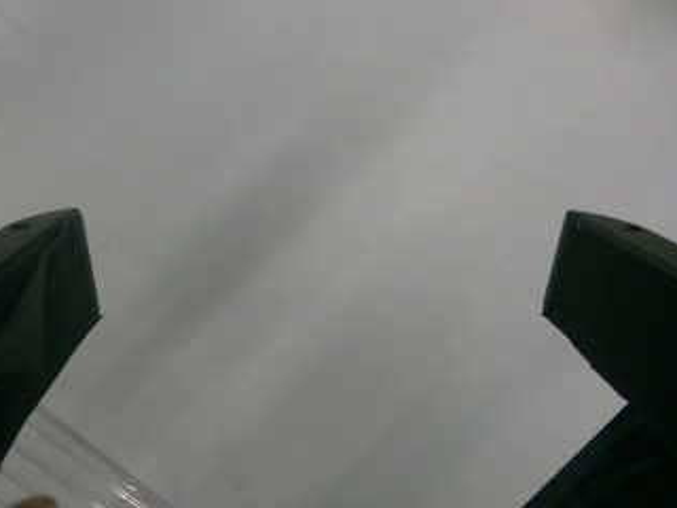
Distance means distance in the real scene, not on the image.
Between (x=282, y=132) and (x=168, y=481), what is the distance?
0.144m

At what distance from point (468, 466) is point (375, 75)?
174 millimetres

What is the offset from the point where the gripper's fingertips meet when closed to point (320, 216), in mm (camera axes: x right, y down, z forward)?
(-3, -10, 68)

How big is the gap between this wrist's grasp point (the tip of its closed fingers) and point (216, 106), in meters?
0.080

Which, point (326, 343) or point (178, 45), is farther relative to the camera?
point (326, 343)

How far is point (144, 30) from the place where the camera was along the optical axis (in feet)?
0.490

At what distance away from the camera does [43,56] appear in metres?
0.143

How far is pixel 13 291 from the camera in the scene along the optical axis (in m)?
0.061

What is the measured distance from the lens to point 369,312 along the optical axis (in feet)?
0.615

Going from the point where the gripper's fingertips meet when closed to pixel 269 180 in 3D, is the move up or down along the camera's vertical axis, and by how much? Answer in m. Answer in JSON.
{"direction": "up", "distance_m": 0.022}

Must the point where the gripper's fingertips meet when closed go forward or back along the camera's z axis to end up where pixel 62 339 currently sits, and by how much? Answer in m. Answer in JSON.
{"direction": "back", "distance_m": 0.034}

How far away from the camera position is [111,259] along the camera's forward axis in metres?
0.159

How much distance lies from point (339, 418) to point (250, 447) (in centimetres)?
3.8

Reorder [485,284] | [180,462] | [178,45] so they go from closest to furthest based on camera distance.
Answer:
[178,45]
[180,462]
[485,284]

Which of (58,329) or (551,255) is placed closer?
(58,329)

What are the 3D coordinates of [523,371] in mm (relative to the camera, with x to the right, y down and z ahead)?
(82, 52, 211)

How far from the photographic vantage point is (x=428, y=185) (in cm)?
18.5

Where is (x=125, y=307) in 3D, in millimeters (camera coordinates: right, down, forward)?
(-78, 20, 163)

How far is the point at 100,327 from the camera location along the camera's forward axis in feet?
0.531

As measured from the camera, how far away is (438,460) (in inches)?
8.19

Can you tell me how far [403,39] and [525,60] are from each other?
0.169 ft

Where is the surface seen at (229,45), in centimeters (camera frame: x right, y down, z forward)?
(-3.8, -7.3, 15.7)

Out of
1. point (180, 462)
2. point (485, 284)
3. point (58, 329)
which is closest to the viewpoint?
point (58, 329)

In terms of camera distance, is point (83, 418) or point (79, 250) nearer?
point (79, 250)

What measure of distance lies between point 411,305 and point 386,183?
5.1 cm

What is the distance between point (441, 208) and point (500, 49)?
0.065 metres

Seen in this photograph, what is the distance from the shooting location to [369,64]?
0.171 meters
